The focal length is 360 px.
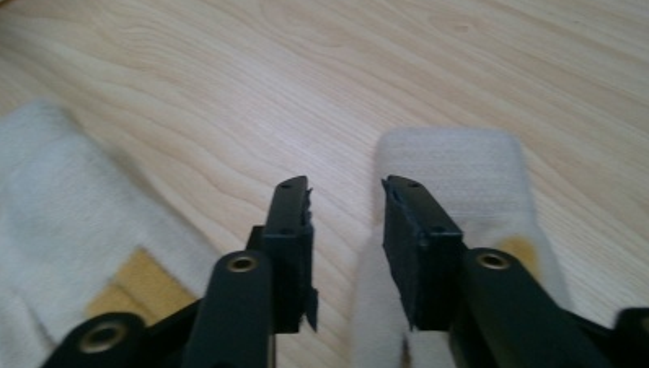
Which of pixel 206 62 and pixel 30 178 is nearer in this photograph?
pixel 30 178

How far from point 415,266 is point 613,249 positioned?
157 mm

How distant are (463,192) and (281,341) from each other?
0.115 meters

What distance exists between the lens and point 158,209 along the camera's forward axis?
174 mm

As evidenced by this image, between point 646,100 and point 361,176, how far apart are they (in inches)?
7.09

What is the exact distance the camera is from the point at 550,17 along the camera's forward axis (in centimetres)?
24.9

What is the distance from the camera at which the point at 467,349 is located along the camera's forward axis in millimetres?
67

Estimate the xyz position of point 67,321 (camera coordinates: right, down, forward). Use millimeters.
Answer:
(-117, 63, 158)

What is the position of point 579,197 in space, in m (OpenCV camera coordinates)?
(0.133, 0.007, 0.186)

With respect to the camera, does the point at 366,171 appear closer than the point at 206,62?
Yes

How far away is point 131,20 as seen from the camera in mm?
261

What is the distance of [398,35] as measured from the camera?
0.802 feet

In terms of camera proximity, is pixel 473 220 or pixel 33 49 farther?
pixel 33 49

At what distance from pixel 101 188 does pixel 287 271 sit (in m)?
0.139

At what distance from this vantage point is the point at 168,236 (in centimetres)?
16.6

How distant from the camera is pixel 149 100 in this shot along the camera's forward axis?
224mm

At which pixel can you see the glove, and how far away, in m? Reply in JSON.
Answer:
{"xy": [452, 163], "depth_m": 0.192}

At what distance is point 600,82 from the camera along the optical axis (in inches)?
8.71
